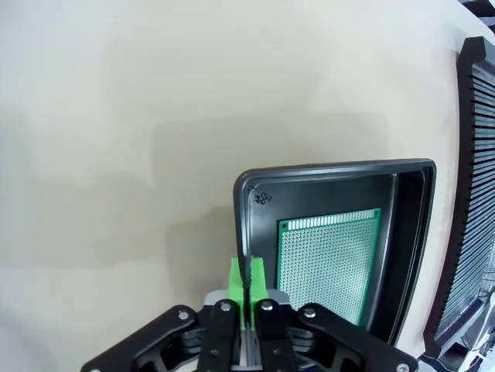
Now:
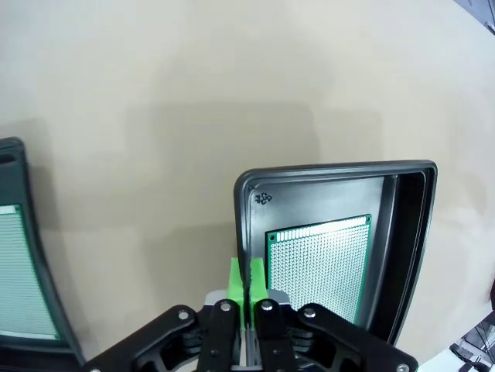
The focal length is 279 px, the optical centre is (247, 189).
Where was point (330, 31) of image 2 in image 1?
out of view
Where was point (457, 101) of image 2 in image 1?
[278, 100]
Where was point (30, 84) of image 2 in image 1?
out of view
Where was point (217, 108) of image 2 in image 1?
out of view
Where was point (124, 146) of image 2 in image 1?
out of view
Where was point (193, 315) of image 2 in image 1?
on the gripper
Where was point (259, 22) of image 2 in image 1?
out of view
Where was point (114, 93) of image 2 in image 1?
out of view
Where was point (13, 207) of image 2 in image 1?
out of view
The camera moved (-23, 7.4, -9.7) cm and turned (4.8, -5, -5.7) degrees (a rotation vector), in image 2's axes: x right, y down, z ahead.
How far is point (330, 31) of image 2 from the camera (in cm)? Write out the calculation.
In image 1: out of view, so can't triangulate
Depth ~ 21.0 cm
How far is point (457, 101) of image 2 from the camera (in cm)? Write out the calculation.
In image 1: (278, 100)
Lens distortion: too large to triangulate
Depth ~ 27.3 cm
